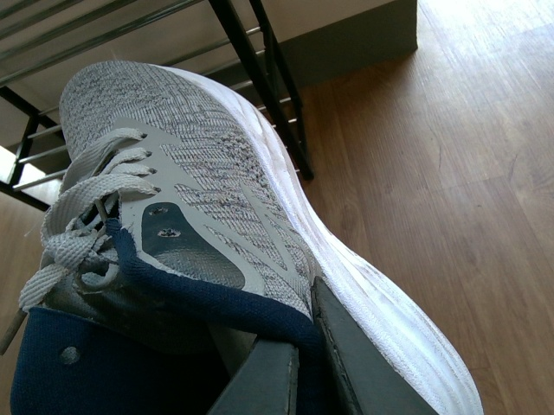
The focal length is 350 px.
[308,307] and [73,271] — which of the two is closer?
[308,307]

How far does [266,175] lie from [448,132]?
586mm

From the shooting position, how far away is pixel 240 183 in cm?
12.1

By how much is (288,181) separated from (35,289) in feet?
0.33

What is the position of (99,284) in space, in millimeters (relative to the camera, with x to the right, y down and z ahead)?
(-53, 22, 102)

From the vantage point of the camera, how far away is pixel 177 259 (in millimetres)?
81

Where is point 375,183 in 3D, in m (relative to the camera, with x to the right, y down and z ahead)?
(0.176, -0.050, 0.619)

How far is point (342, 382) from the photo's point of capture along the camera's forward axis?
0.07 metres

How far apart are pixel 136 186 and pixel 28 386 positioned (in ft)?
0.22

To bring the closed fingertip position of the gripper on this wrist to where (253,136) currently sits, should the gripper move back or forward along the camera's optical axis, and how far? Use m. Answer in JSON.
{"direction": "forward", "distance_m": 0.053}

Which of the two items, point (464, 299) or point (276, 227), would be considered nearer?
point (276, 227)

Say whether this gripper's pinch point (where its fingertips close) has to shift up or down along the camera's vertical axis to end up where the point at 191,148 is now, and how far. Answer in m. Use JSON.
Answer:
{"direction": "up", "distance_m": 0.047}

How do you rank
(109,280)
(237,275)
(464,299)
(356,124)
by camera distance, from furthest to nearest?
(356,124)
(464,299)
(109,280)
(237,275)

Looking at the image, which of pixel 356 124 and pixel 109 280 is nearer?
pixel 109 280

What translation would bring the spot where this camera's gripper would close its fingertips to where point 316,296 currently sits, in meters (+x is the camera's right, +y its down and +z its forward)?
(0.002, -0.002, -0.017)

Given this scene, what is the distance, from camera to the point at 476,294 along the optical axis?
505mm

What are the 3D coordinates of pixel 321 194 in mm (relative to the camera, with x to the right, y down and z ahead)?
(82, -33, 643)

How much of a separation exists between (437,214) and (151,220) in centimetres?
55.6

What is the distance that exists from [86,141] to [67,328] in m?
0.10

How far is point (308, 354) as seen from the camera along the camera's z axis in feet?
0.23

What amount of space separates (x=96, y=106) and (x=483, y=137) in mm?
618

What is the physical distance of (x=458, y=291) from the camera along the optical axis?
51.4cm

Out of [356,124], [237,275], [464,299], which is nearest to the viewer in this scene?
[237,275]

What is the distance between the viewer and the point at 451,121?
0.62 metres

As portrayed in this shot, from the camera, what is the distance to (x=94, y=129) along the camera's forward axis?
6.51 inches

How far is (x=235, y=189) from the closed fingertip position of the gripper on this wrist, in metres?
0.04

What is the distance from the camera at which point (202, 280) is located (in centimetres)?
7.3
